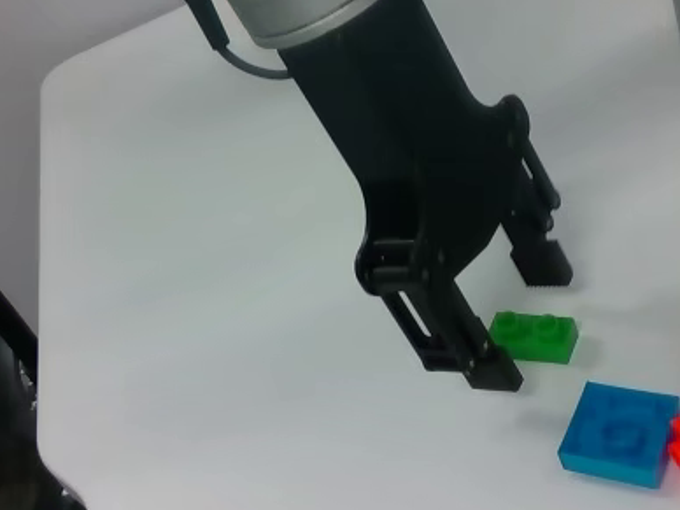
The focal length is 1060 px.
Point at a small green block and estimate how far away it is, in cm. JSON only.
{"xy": [531, 337], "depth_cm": 39.7}
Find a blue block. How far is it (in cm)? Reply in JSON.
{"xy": [617, 433], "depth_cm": 34.9}
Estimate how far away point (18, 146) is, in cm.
81.2
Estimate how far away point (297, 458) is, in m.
0.409
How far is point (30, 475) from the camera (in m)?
1.535
